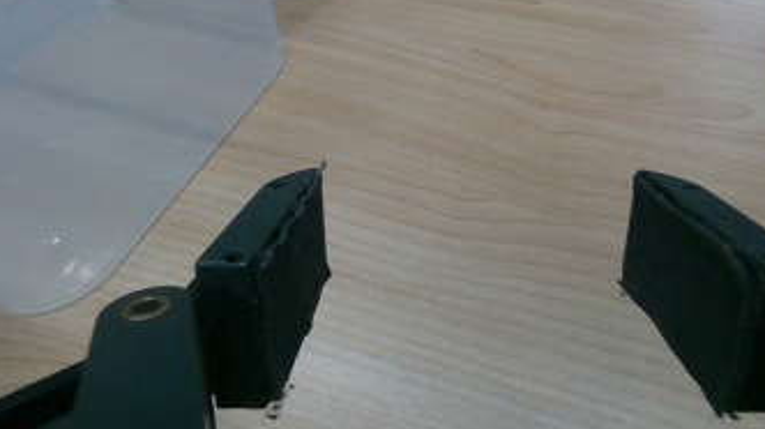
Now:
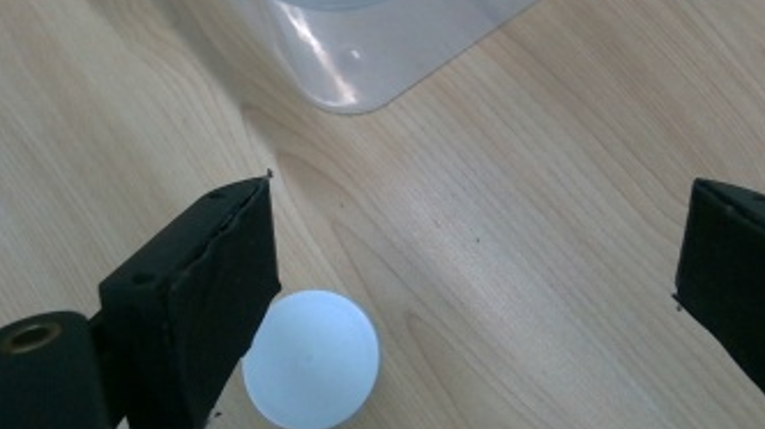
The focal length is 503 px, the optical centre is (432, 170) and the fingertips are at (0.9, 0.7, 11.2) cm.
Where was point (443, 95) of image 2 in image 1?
[180, 231]
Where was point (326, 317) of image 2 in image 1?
out of view
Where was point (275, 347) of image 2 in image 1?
out of view
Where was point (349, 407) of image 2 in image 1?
out of view
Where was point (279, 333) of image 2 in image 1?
out of view
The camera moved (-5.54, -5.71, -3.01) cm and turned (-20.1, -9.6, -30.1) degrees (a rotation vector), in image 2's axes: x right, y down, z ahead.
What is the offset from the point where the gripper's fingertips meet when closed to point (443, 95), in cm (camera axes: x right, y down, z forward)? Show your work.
In image 1: (180, 231)
Lens distortion: small
With the camera's turn undone = (180, 231) rotated by (20.1, 9.6, 30.1) degrees = (313, -53)
Parallax in y = -53 − 95 = -148 px
Pixels from centre = -53 − 170 = -223 px
Depth = (focal length × move down − pixels from centre × move ahead) ÷ parallax = (503 × (-5.71) − (-223) × (-3.01)) ÷ (-148) = (-2872.13 − 671.23) ÷ (-148) = -3543.36 ÷ (-148) = 23.9 cm
Right of the camera = (x − centre x) × depth ÷ focal length = (443 − 432) × 23.9 ÷ 503 = 0.5 cm
Down from the camera = (y − centre y) × depth ÷ focal length = (95 − 170) × 23.9 ÷ 503 = -3.6 cm
From the fingertips = (right, down, depth) − fingertips = (0.5, -3.6, 23.9) − (0.9, 0.7, 11.2) = (-0.4, -4.3, 12.7) cm
Between the fingers? no
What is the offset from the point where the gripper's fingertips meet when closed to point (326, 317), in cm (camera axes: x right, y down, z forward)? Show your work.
In image 1: out of view, so can't triangulate
Depth by eye ≈ 15.3 cm
Right of the camera = (x − centre x) × depth ÷ focal length = (326 − 432) × 15.3 ÷ 503 = -3.2 cm
Down from the camera = (y − centre y) × depth ÷ focal length = (317 − 170) × 15.3 ÷ 503 = 4.5 cm
From the fingertips = (right, down, depth) − fingertips = (-3.2, 4.5, 15.3) − (0.9, 0.7, 11.2) = (-4.1, 3.8, 4.1) cm
Between the fingers? no
